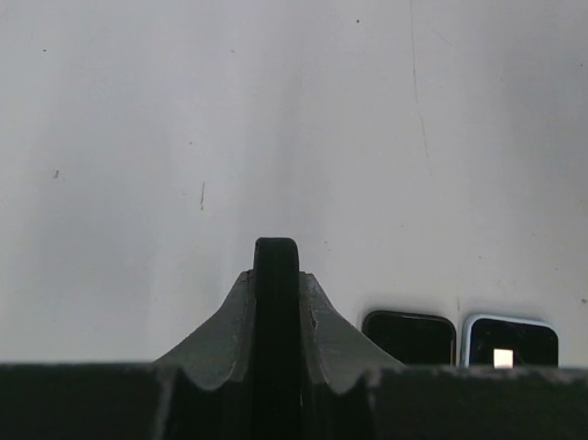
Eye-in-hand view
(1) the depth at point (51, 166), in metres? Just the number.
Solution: 0.415
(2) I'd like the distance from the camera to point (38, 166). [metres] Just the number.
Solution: 0.415
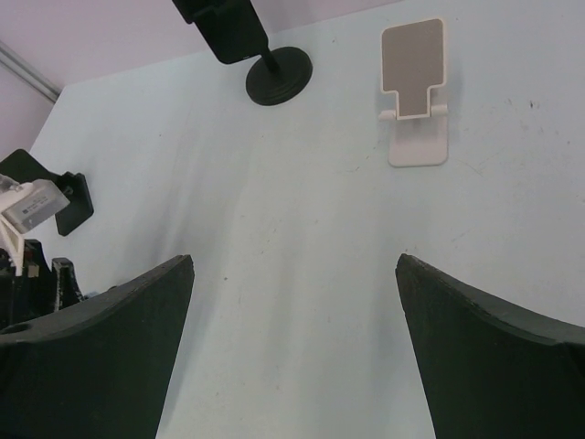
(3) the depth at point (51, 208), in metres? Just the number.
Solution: 0.296
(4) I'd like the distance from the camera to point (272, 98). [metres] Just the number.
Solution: 0.546
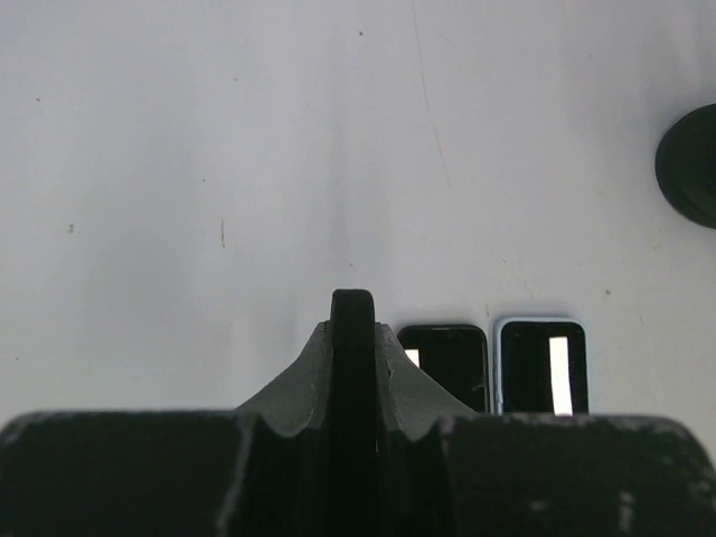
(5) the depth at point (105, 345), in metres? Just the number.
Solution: 0.379
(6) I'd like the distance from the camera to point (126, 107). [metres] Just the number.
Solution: 0.404
